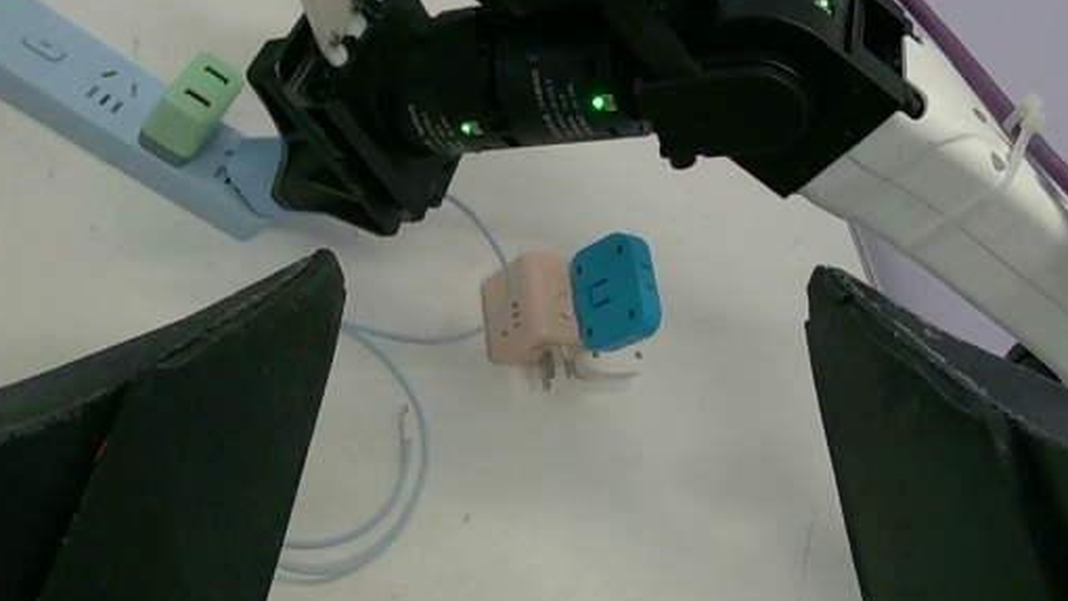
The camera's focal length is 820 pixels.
| width of the green plug at (206, 88) in scene | 2.7 centimetres |
| the green plug at (206, 88) size along longest axis | 5.6 centimetres |
| the blue block at (616, 298) depth | 48.6 centimetres |
| the blue power strip at (3, 36) observed depth | 39.0 centimetres |
